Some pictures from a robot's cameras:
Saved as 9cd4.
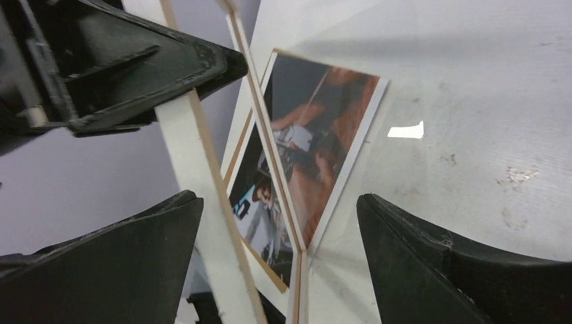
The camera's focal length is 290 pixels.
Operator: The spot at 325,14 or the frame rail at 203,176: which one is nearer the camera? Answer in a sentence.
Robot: Pretty sure it's the frame rail at 203,176.
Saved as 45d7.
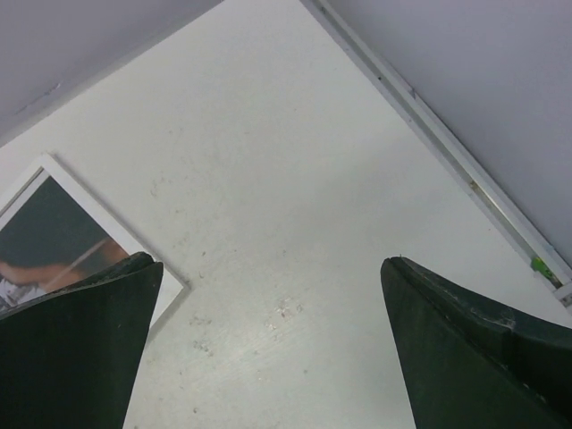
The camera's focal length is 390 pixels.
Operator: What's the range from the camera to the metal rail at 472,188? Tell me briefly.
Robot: 46.8 cm.
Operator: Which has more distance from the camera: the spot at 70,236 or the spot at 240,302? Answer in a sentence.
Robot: The spot at 70,236, it's more distant.
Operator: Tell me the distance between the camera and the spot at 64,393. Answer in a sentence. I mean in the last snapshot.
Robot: Its depth is about 8.3 cm.
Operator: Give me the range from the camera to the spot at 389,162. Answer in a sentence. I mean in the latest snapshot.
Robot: It's about 48.9 cm away.
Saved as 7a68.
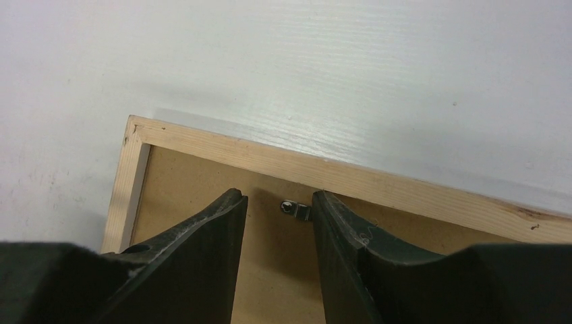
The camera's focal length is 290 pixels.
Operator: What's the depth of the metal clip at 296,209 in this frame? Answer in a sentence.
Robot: The depth is 15.3 cm.
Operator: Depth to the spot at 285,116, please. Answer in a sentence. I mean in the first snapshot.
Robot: It's 59.5 cm away.
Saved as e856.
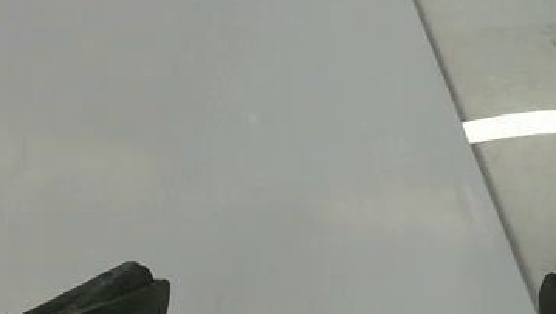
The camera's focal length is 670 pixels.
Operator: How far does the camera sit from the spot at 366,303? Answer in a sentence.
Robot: Its depth is about 35.7 cm.
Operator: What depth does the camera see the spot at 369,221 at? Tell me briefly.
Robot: 35.5 cm from the camera.
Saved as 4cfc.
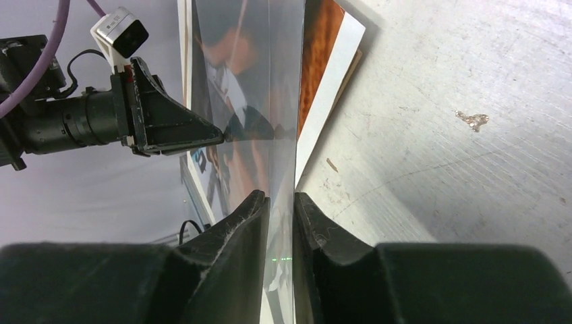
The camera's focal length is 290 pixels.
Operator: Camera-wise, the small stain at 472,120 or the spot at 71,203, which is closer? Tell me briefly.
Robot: Should be the small stain at 472,120.
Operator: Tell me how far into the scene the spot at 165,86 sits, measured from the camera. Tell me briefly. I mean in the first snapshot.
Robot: About 14.7 cm from the camera.
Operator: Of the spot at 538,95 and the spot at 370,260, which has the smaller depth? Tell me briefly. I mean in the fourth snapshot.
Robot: The spot at 538,95, by the look of it.
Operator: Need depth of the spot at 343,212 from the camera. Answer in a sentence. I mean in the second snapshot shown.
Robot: That's 48.2 cm.
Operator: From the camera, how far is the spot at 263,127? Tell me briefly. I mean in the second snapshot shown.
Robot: Approximately 54.2 cm.
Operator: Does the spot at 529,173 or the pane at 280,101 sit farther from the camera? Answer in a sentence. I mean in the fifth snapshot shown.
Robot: I think the pane at 280,101.
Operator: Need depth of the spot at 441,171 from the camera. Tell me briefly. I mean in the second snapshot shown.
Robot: 47.3 cm or so.
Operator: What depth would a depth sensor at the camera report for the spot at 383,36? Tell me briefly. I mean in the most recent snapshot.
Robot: Roughly 13.2 cm.
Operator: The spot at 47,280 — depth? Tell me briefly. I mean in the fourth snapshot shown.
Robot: Approximately 36.5 cm.
